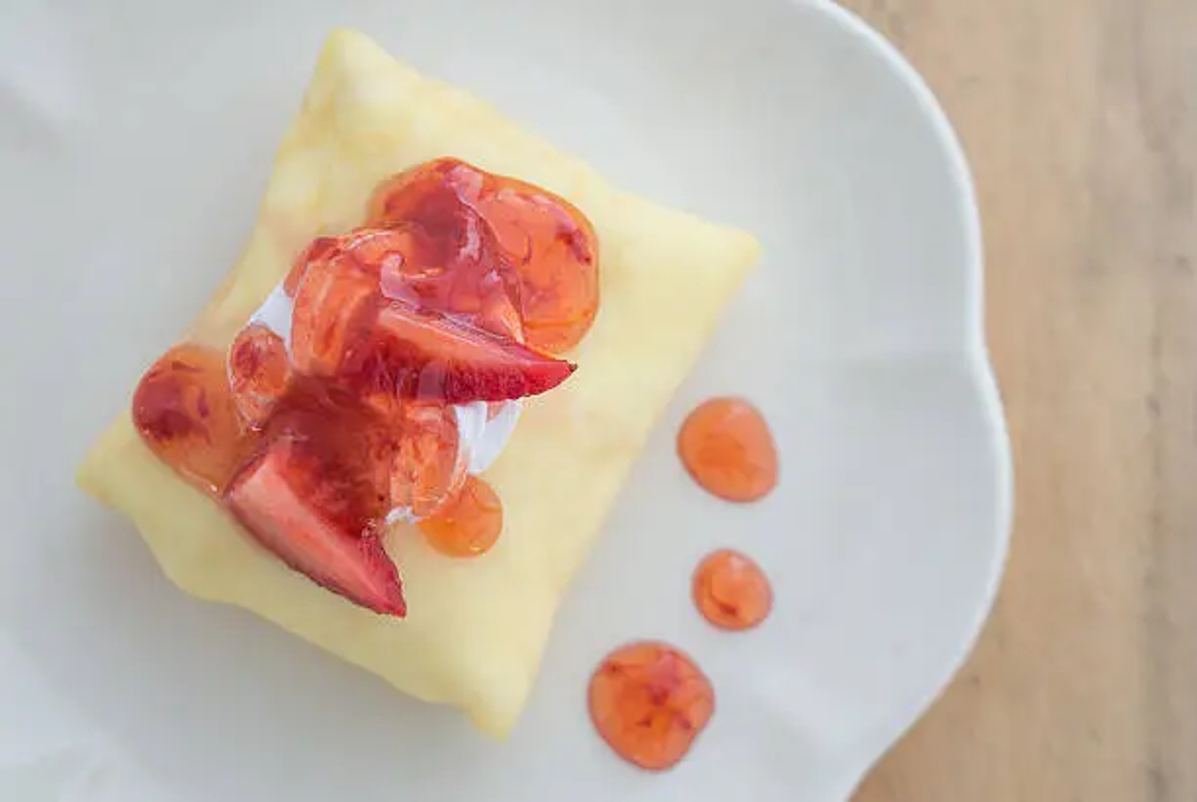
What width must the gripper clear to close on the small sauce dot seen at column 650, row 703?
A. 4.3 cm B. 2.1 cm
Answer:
B
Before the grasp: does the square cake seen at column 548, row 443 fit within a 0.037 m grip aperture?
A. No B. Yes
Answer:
A
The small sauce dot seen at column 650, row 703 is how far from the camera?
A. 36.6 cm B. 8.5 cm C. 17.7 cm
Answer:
A
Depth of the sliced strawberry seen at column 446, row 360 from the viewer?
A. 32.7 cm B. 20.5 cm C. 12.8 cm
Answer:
A
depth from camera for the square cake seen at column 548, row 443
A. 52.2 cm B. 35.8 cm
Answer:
B
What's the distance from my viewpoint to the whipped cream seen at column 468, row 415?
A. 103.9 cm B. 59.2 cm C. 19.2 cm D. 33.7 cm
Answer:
D
